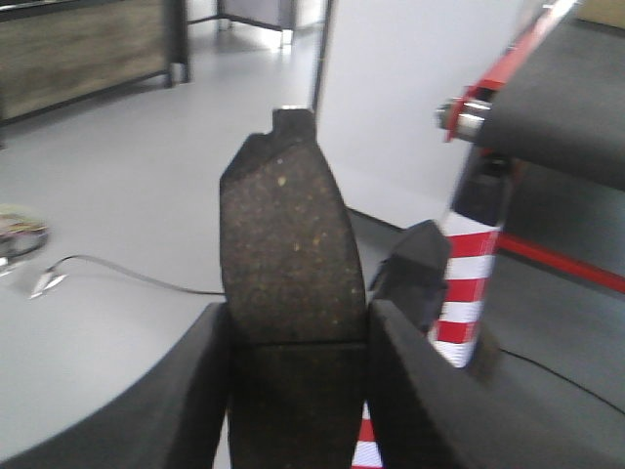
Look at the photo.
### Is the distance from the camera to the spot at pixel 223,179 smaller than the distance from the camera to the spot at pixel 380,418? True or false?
false

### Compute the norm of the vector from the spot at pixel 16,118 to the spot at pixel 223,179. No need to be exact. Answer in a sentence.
The distance of the spot at pixel 16,118 from the spot at pixel 223,179 is about 2.5 metres.

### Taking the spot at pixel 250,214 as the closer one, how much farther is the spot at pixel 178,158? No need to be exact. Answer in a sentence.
The distance from the camera to the spot at pixel 178,158 exceeds that to the spot at pixel 250,214 by 2.2 metres.

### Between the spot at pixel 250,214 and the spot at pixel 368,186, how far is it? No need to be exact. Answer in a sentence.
The actual distance between the spot at pixel 368,186 and the spot at pixel 250,214 is close to 1.7 metres.

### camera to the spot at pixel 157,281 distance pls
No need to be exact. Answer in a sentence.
The camera sees the spot at pixel 157,281 at a depth of 1.6 metres.

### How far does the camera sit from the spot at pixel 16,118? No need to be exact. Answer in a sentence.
From the lens, the spot at pixel 16,118 is about 2.2 metres away.

